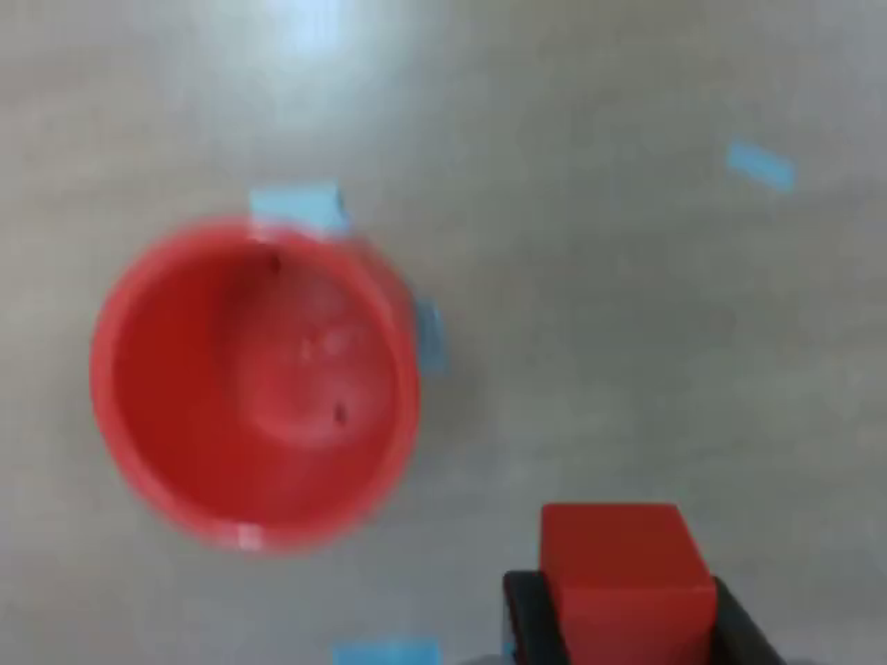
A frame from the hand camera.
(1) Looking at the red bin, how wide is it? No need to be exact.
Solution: 4 in
